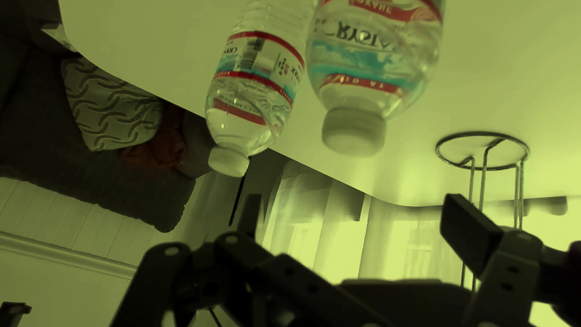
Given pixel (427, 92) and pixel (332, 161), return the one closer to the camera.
Pixel (427, 92), it seems.
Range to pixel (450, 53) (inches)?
Pixel (450, 53) sits about 13.8 inches away.
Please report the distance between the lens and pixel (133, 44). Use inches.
Estimated at 19.6 inches.
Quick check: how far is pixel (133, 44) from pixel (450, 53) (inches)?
I'd say 17.1 inches.
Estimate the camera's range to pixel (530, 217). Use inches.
The depth is 26.0 inches.
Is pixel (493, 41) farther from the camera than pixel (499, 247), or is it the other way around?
Pixel (493, 41), by depth.
